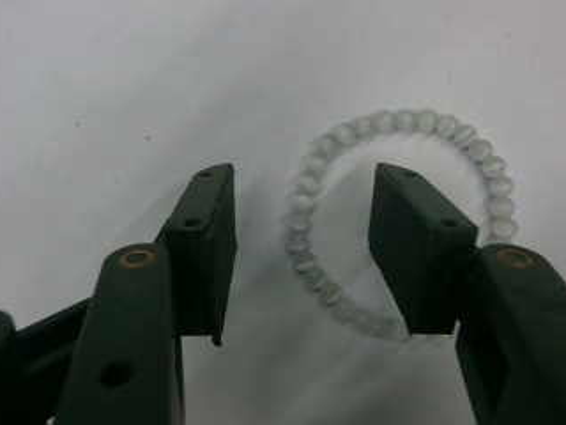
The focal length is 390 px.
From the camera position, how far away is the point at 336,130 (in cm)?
11.1

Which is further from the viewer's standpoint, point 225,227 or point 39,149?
point 39,149

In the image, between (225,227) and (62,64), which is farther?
(62,64)

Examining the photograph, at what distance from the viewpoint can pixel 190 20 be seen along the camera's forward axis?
11.4cm

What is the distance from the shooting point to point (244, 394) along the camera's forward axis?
0.372 feet

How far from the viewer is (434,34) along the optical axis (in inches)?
4.37

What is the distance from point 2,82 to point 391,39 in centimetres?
11.9

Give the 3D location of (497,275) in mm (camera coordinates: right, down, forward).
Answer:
(37, 11, 67)

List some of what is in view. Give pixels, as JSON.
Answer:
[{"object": "bracelet", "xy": [497, 186]}]

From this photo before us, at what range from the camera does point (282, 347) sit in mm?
113

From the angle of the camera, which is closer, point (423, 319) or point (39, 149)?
point (423, 319)

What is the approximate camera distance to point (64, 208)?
116 mm

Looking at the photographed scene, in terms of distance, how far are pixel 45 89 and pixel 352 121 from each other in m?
0.094

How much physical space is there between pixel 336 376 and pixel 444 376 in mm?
31

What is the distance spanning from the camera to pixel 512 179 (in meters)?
0.110

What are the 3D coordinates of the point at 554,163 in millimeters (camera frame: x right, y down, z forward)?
(77, -14, 109)

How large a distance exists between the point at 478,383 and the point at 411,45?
9.0 cm

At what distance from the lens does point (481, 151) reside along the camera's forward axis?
0.359ft
